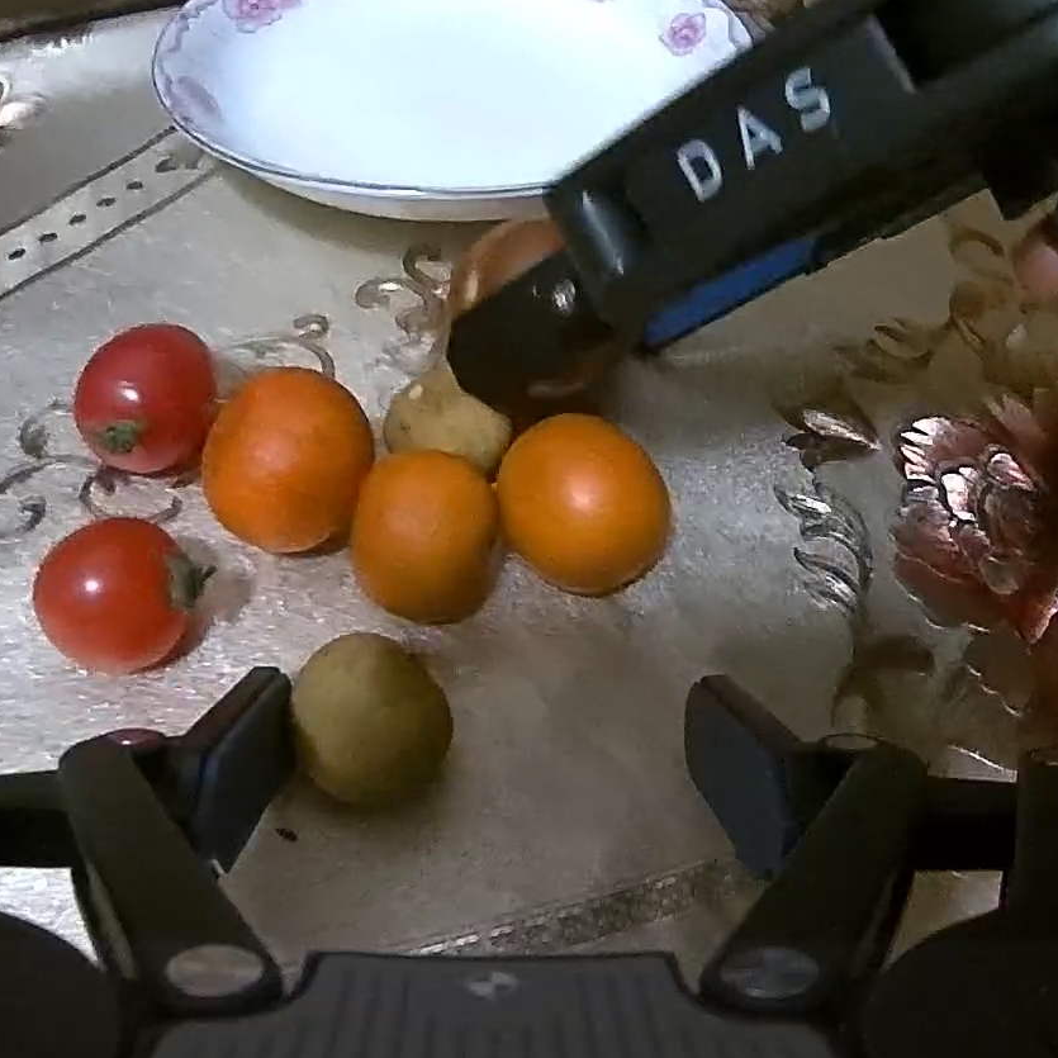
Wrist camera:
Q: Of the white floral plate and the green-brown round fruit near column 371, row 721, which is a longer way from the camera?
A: The white floral plate
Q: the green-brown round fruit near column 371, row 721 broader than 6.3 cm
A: No
